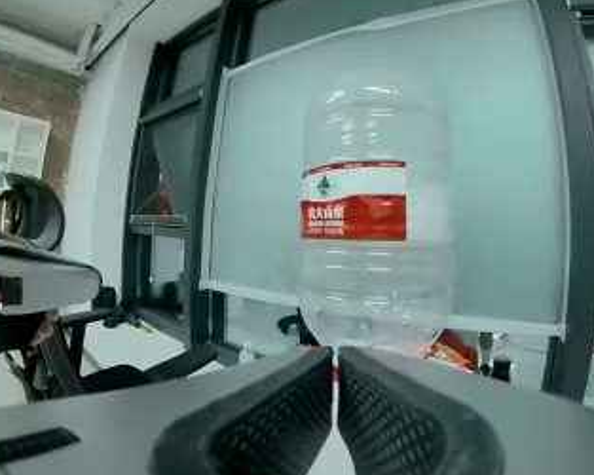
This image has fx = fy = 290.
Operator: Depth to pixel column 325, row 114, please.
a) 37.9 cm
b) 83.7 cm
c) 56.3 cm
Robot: a
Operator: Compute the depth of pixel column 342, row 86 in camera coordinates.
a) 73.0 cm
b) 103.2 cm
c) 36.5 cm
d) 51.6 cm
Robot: c
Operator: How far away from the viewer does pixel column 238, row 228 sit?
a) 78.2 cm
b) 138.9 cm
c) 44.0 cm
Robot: b
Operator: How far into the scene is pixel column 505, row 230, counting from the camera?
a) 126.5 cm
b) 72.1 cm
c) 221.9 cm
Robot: b
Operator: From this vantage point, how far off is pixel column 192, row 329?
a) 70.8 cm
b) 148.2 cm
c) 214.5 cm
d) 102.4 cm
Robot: b
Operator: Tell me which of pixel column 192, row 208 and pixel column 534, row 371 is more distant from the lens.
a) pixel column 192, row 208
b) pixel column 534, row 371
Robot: a
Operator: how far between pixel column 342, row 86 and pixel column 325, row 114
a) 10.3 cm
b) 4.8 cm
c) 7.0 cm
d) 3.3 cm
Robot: b
